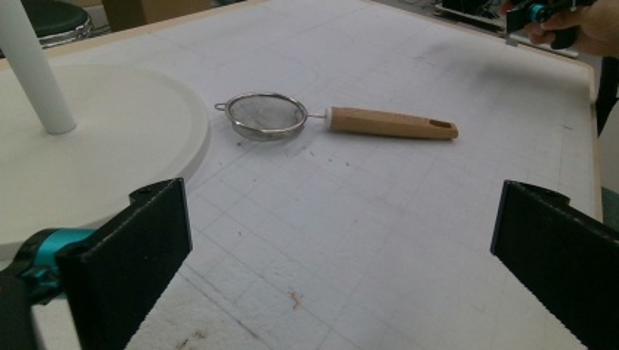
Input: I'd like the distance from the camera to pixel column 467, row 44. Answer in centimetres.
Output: 52.2 cm
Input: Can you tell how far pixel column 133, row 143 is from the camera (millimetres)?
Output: 230 mm
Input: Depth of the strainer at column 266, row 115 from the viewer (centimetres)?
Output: 29.5 cm
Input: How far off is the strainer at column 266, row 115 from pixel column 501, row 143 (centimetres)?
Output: 23.0 cm
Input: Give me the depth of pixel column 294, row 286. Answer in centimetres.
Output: 17.5 cm
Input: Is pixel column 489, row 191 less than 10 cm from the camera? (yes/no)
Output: No
